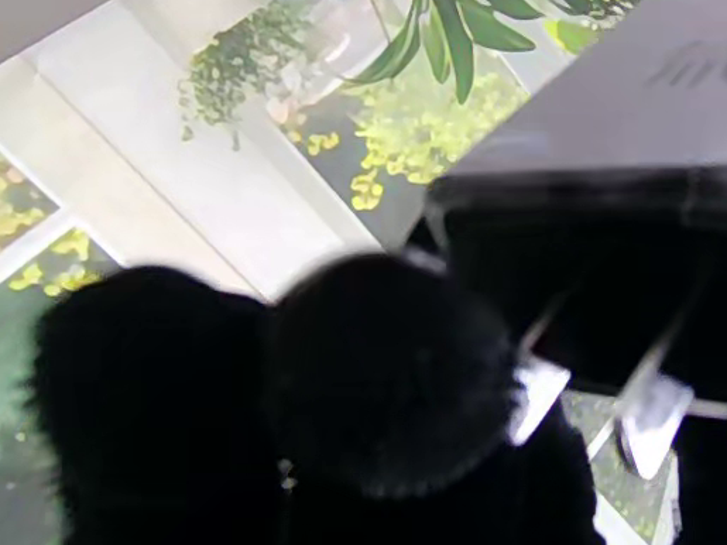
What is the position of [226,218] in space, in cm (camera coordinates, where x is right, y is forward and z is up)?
(-8.3, 52.7, 3.5)

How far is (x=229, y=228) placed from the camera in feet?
1.731

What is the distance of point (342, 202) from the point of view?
1.860 feet

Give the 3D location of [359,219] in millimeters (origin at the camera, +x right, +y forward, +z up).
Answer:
(1, 572, 38)

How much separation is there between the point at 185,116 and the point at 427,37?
202 mm

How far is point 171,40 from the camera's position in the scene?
1.712 ft

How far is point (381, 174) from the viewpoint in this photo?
583mm

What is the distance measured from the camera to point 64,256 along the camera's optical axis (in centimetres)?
48.2

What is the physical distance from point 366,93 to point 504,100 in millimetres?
129

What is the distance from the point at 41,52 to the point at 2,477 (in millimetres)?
238

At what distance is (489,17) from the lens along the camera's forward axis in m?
0.643

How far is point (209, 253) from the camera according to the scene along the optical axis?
521 mm

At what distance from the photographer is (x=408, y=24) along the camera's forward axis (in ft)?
1.987

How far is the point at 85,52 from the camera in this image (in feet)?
1.634

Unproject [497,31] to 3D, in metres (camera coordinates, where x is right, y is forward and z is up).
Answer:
(0.115, 0.647, 0.203)
